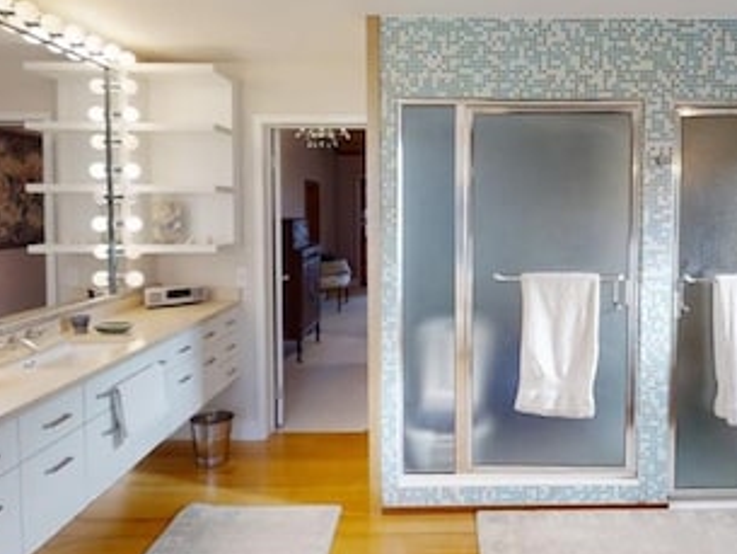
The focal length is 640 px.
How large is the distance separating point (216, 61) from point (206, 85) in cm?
16

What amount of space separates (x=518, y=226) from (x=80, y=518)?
245 cm

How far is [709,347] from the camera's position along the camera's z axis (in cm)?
296

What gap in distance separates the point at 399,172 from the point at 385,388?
102cm

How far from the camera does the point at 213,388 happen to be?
12.0 ft

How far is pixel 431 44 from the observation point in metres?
2.89

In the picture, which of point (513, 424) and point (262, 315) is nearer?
point (513, 424)

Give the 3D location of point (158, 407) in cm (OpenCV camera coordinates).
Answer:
(-90, 56, 301)

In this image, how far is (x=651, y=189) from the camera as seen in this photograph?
286cm

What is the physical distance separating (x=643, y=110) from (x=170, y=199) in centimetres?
266

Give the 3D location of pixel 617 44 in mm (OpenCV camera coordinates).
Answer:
(1157, -1075, 2789)

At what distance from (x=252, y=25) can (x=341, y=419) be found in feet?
8.45

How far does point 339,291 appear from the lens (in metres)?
9.11

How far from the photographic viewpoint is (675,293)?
9.58ft

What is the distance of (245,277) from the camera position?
4.05 metres

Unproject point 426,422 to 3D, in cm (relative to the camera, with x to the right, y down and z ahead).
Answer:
(30, 71, 320)

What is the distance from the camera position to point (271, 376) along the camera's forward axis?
13.8 ft

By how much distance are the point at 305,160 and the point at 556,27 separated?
278 inches

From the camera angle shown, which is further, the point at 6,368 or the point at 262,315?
the point at 262,315

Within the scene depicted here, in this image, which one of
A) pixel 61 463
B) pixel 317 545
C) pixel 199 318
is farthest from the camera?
pixel 199 318

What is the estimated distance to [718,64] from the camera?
108 inches

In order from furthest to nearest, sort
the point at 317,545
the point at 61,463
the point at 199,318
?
the point at 199,318, the point at 317,545, the point at 61,463
